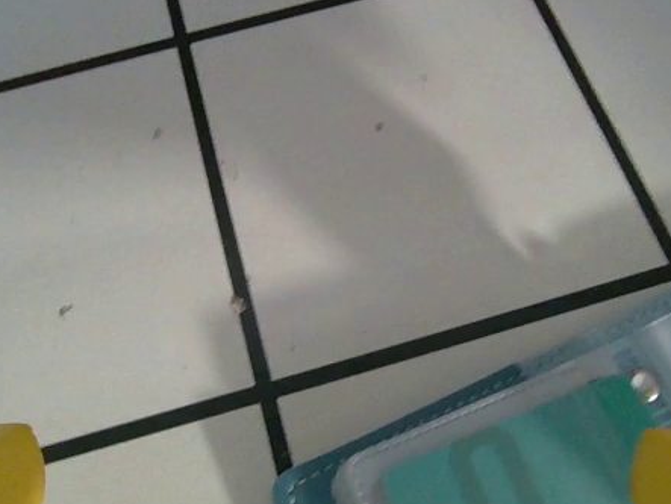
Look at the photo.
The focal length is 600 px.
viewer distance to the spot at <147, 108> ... 15.9 centimetres.
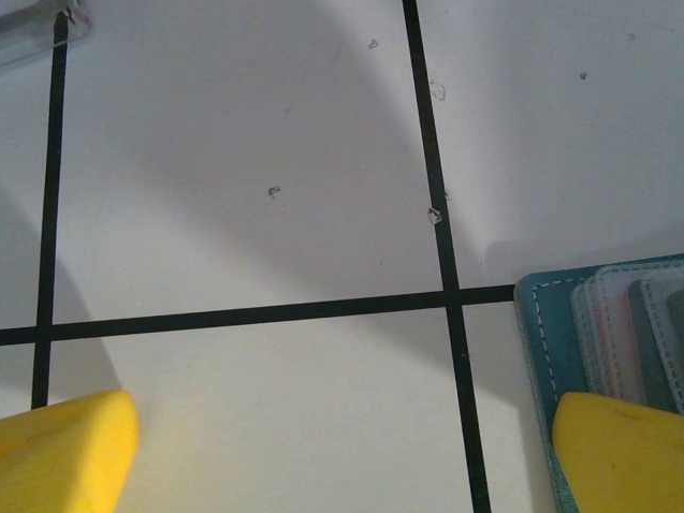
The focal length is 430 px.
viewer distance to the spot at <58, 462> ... 6.9 centimetres.
